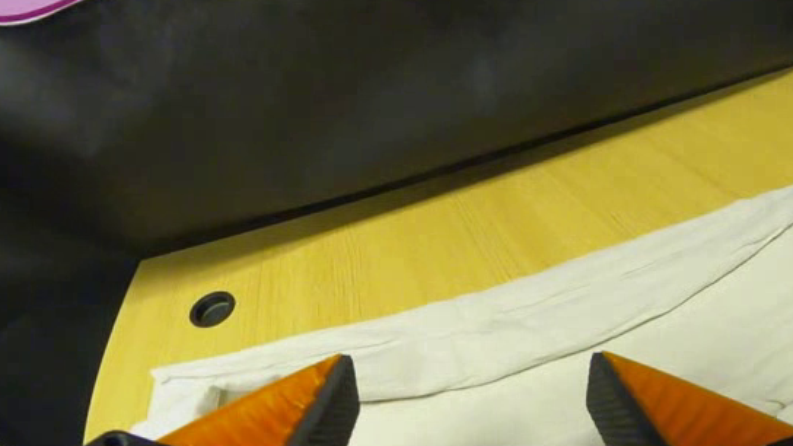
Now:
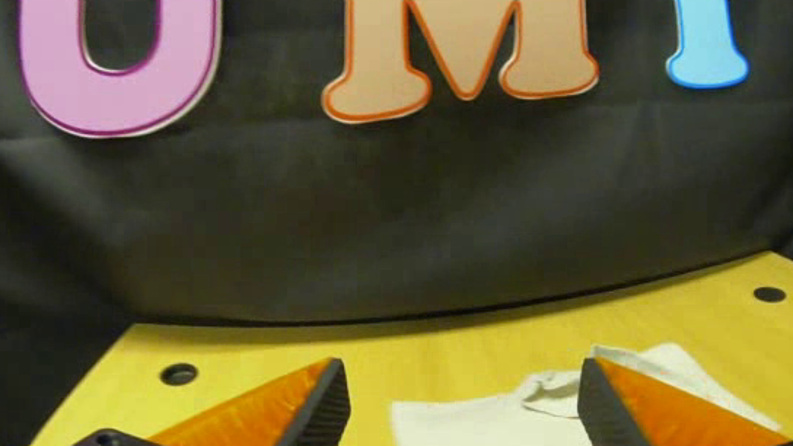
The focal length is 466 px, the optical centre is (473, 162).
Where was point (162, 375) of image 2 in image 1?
[192, 315]
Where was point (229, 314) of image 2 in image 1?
[257, 208]
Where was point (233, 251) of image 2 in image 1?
[251, 120]
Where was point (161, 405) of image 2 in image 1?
[197, 357]
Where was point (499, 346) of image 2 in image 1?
[583, 182]
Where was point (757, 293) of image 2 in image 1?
out of view
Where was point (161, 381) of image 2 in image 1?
[192, 323]
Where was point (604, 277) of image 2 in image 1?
[665, 98]
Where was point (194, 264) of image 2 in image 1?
[203, 151]
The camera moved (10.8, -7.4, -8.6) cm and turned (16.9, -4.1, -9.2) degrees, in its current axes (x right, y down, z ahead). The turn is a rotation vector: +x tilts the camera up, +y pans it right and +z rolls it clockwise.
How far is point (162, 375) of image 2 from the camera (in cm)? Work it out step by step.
Match in image 1: (192, 315)
Lens distortion: too large to triangulate
Estimated depth ≈ 44.4 cm
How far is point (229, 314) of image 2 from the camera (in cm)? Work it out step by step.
Match in image 1: (257, 208)
Lens distortion: too large to triangulate
Estimated depth ≈ 52.1 cm
